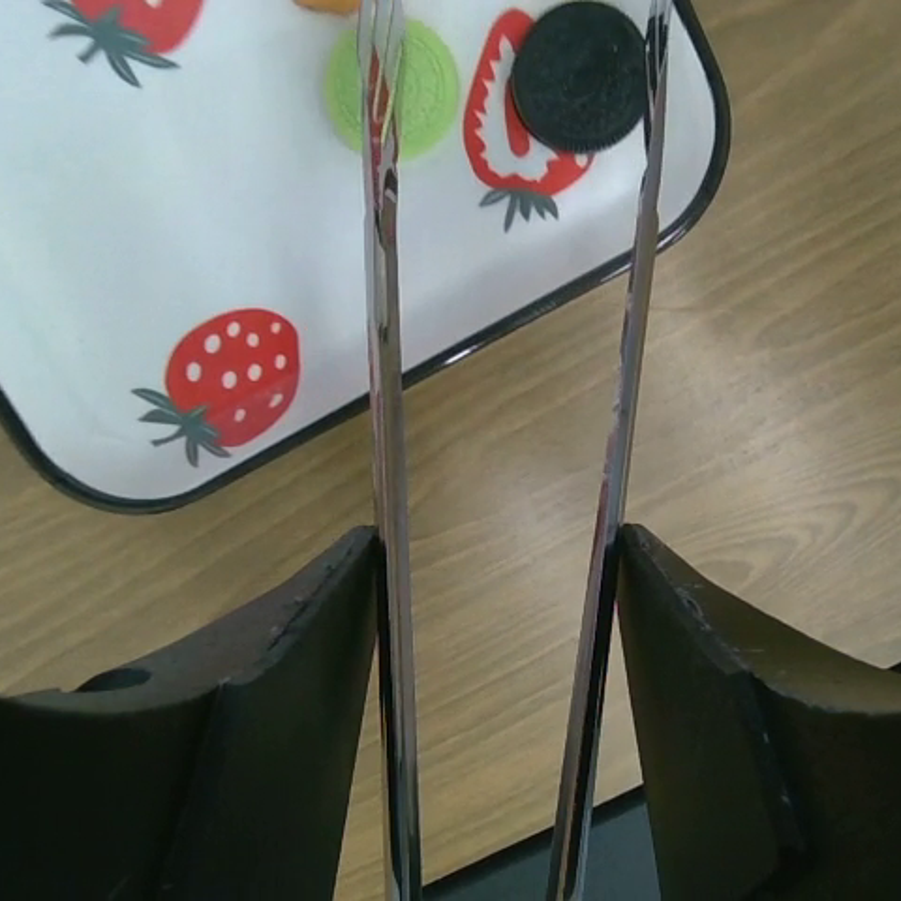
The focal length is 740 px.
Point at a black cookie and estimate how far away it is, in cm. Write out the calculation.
Position in the image: (579, 76)
Opposite edges: (509, 77), (644, 77)
Apparent size = 644 - 509 = 135 px
True size ≈ 4.4 cm
Distance from the camera = focal length × true size / apparent size = 740 × 4.4 / 135 = 24.1 cm
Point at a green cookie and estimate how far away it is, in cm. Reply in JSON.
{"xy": [434, 85], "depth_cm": 24.4}
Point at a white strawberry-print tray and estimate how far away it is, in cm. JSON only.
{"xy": [70, 244], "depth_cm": 24.9}
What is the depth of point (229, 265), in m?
0.253
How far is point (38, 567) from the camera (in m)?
0.273
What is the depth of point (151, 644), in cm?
28.1
